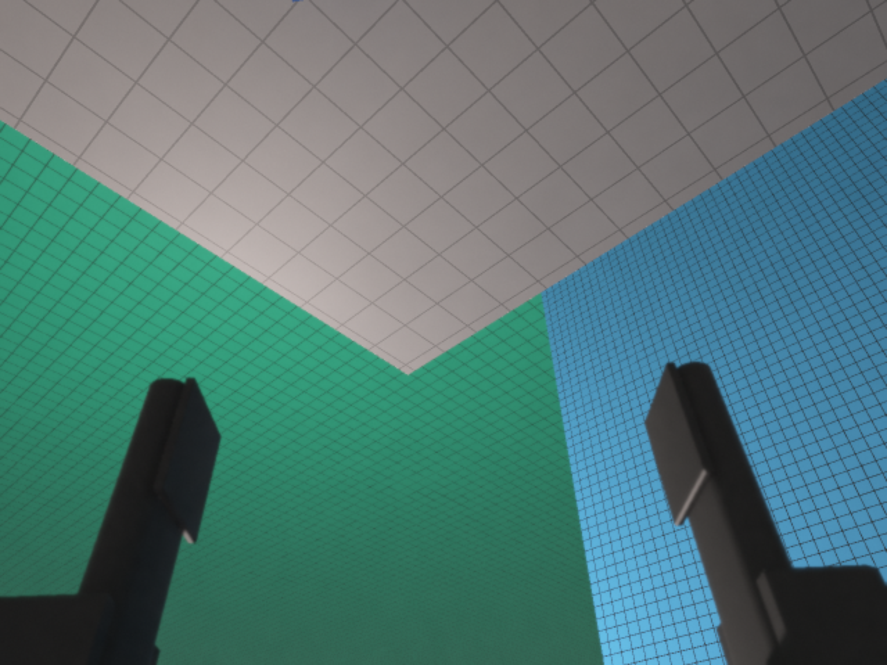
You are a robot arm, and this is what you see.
Question: Would a move to the left bring the gripper in line with the surface at (x=88, y=165)?
Options: No | Yes
Answer: Yes

Question: How far should you strafe to line up with the surface at (x=460, y=196)?
Options: left 22 millimetres | right 22 millimetres
Answer: right 22 millimetres

Question: Right or left: which way to slide the gripper toward the surface at (x=65, y=15)?
Options: right | left
Answer: left

Question: How much more must the gripper move forward for its fingers to be level with the surface at (x=65, y=15)?
Options: 249 millimetres | 76 millimetres | 138 millimetres
Answer: 249 millimetres

Question: fingertips to the surface at (x=460, y=196), forward component along the approach axis only?
Options: 170 millimetres | 248 millimetres
Answer: 248 millimetres

